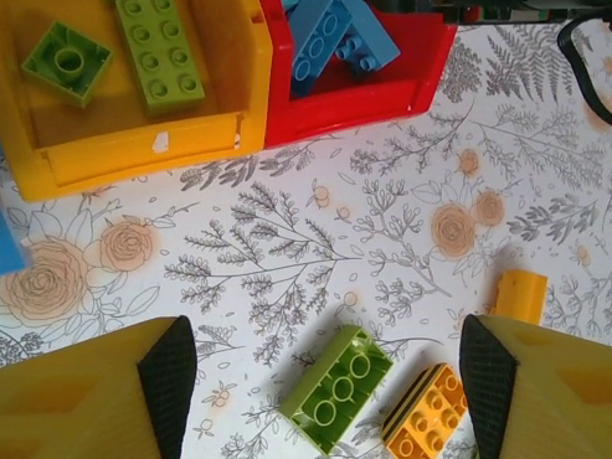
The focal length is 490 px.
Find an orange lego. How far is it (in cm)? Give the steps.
Pixel: (426, 428)
Edge pixels: (402, 396), (452, 433)
Size in the image = √((452 - 402)² + (433 - 396)²) = 62 px
Actual size ≈ 3.7 cm
Distance from the camera = focal length · actual size / size in the image = 490 · 3.7 / 62 = 29.2 cm
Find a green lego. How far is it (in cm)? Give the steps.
Pixel: (338, 388)
Edge pixels: (303, 433), (373, 338)
Size in the image = √((373 - 303)² + (433 - 338)²) = 118 px
Actual size ≈ 6.4 cm
Distance from the camera = focal length · actual size / size in the image = 490 · 6.4 / 118 = 26.6 cm
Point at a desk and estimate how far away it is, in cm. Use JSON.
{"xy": [291, 223], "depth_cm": 30.1}
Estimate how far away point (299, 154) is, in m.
0.313
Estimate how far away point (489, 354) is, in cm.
7.9
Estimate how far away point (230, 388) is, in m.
0.266
